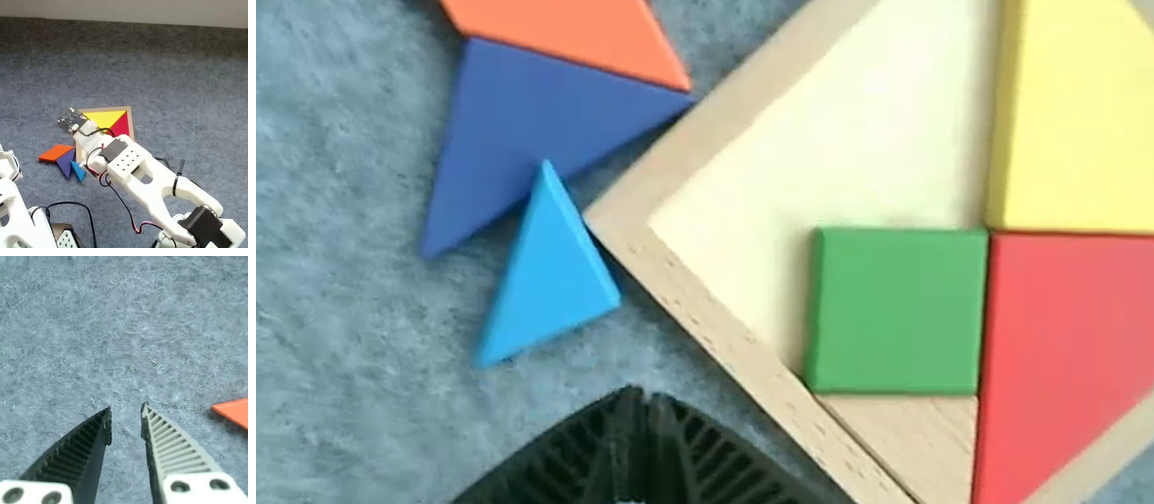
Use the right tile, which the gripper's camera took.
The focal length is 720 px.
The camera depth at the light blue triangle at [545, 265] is 0.149 m.
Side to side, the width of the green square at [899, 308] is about 0.036 m.
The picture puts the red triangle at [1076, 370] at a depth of 0.152 m.
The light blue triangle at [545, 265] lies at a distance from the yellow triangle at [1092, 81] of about 0.118 m.
